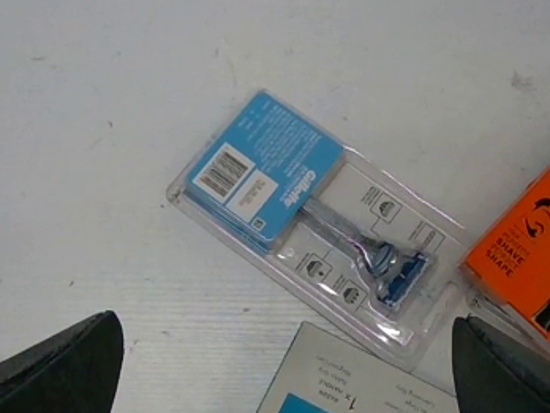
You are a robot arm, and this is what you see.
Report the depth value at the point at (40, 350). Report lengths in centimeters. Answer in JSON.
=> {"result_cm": 11.7}
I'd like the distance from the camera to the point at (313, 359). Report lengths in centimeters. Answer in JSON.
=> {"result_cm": 35.0}
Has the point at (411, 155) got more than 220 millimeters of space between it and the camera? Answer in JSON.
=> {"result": true}
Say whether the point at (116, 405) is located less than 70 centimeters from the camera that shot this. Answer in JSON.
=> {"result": true}
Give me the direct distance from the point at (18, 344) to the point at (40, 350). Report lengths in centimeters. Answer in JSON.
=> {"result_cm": 29.8}
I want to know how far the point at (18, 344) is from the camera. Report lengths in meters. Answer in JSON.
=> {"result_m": 0.387}
